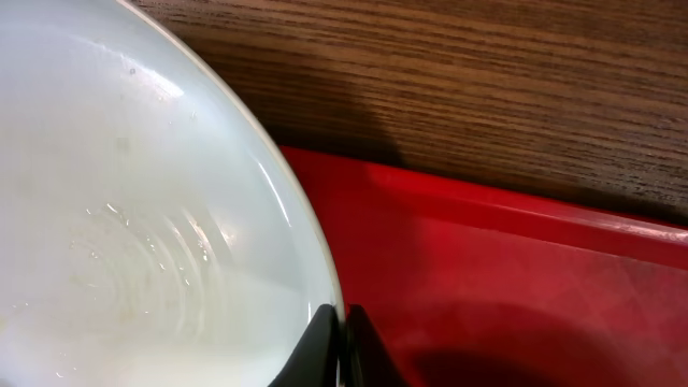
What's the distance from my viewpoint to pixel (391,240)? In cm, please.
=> approx. 11.3cm
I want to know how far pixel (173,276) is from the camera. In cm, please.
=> approx. 11.5cm
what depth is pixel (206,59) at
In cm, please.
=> approx. 10.9cm
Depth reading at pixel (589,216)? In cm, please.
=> approx. 9.5cm
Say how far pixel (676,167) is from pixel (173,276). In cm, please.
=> approx. 15.9cm
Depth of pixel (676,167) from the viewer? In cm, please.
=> approx. 10.1cm
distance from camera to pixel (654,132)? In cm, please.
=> approx. 9.9cm
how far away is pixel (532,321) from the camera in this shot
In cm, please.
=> approx. 11.4cm
